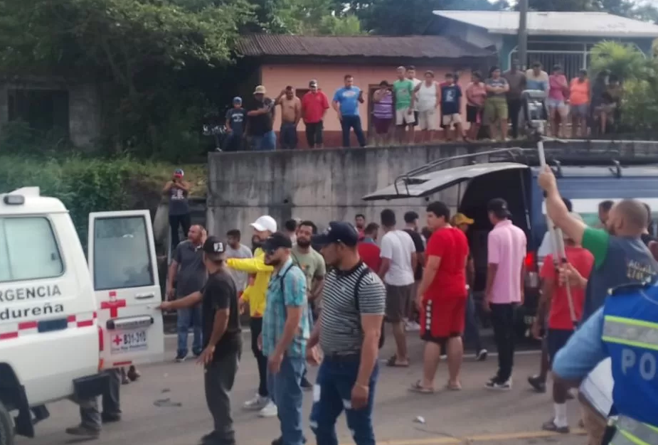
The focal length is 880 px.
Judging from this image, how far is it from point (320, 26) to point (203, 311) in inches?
1078

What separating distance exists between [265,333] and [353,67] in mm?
16900

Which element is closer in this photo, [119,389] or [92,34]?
[119,389]

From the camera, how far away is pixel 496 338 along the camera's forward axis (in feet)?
29.4

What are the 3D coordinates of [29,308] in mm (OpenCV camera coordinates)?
(-2001, 577, 5889)

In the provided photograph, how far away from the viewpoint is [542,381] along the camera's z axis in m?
8.59

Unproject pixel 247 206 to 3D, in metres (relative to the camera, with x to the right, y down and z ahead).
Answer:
(-1.49, -0.29, 16.00)

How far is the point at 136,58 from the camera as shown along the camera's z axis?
64.2 feet

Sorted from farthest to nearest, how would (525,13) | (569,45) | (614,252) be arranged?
(569,45)
(525,13)
(614,252)

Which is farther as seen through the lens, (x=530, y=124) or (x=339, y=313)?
(x=530, y=124)

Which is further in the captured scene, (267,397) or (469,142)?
(469,142)

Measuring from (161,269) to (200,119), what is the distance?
273 inches

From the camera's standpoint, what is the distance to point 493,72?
16742 millimetres

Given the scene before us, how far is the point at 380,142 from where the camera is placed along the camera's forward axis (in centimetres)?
1743

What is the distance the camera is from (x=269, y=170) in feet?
52.7

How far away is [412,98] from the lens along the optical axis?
55.5 feet

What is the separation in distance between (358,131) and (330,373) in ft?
40.3

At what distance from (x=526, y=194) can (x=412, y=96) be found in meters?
6.30

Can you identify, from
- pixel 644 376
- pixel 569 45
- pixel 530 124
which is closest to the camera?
pixel 644 376

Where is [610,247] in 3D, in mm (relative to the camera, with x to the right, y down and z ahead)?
(1664, 145, 5203)

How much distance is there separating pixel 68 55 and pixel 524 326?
1311cm

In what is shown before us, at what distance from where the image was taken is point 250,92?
894 inches

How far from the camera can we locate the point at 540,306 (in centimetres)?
817
